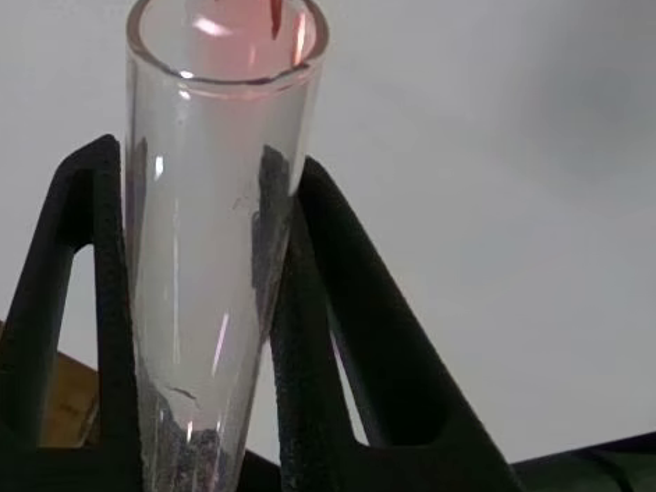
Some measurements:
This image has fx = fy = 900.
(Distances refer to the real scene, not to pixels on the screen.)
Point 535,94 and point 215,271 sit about 5.7 inches from each other.
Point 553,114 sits 9.3 inches from the camera.
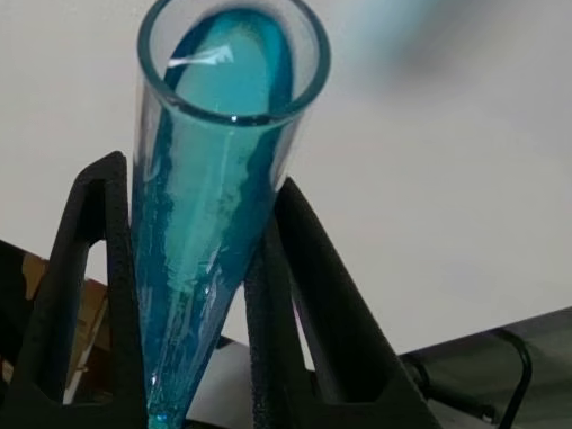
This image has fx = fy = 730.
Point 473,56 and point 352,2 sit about 1.5 inches from each other.
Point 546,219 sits 11.6 inches from the camera.
